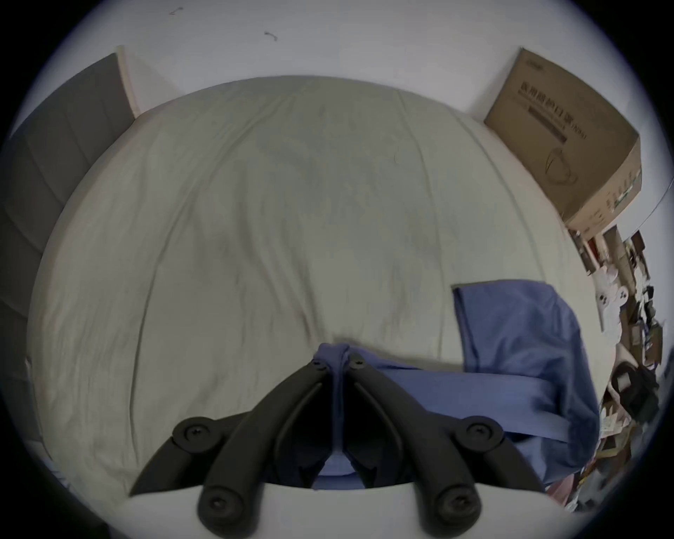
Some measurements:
The spot at (x=241, y=221) lies at roughly 0.161 m from the camera.
The distance from the camera to the spot at (x=256, y=346) is 0.121 m.
The distance separating the spot at (x=315, y=221) and the spot at (x=172, y=204) is roughly 0.162 m.
Looking through the camera, the spot at (x=172, y=204) is about 0.160 m away.
Weighing the spot at (x=450, y=404) against the spot at (x=315, y=221) for camera distance, the nearer is the spot at (x=450, y=404).
The camera sees the spot at (x=215, y=287) at a depth of 0.133 m.
The spot at (x=495, y=306) lies at roughly 0.160 m from the camera.
